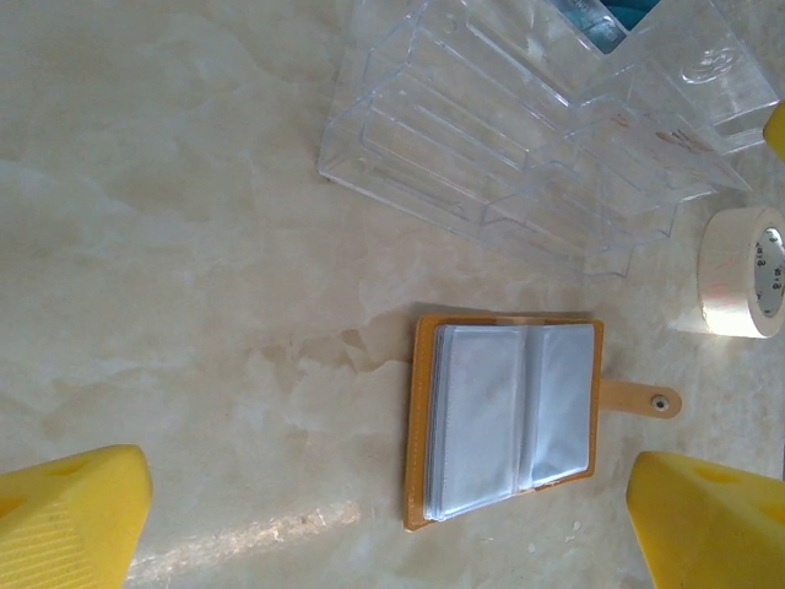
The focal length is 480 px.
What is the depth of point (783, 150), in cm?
17.8
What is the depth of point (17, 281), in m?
0.146
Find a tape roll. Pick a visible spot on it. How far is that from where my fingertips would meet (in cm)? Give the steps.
Where the fingertips would meet: pixel (388, 474), depth ≈ 9.4 cm
Tape roll: pixel (745, 270), depth ≈ 39.1 cm
Forward = object depth − fingertip depth = 39.1 − 9.4 = 29.7 cm
Right of the fingertips ≈ 29.5 cm
Down from the fingertips ≈ -5.7 cm
Straight-line distance = √(forward² + right² + down²) = √(29.7² + 29.5² + (-5.7)²) = 42.2 cm
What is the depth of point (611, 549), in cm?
34.8
